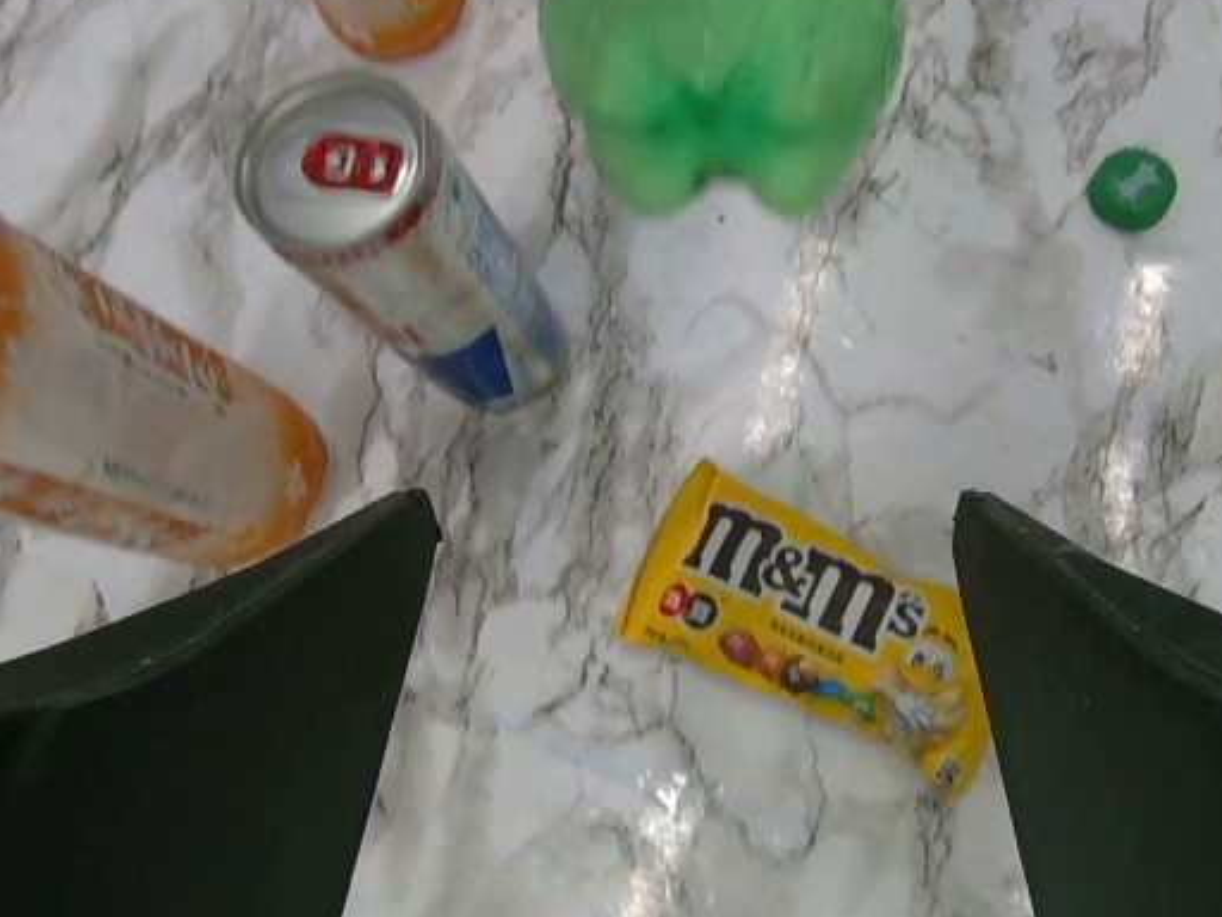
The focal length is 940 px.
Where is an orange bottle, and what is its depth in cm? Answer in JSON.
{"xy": [115, 433], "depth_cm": 23.7}
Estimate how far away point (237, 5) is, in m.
0.421
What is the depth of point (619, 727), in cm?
31.1
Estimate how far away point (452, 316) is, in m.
0.270
